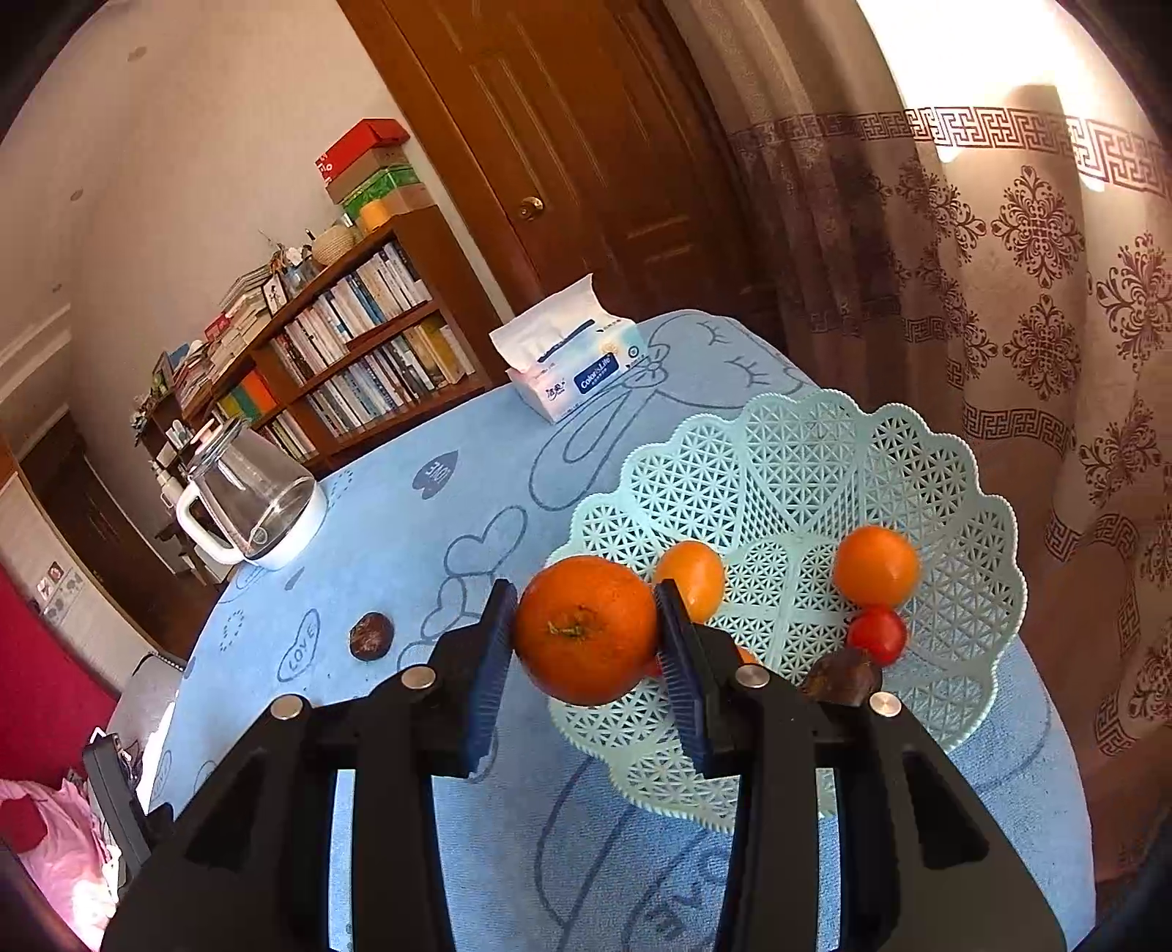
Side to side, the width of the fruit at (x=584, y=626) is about 3.5 centimetres.
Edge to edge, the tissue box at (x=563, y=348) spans 12.3 centimetres.
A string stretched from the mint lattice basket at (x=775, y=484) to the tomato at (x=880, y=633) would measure 11.4 centimetres.
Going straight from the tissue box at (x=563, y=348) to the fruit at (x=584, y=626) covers 37.6 centimetres.
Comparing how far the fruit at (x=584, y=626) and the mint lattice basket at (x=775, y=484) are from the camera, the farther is the mint lattice basket.
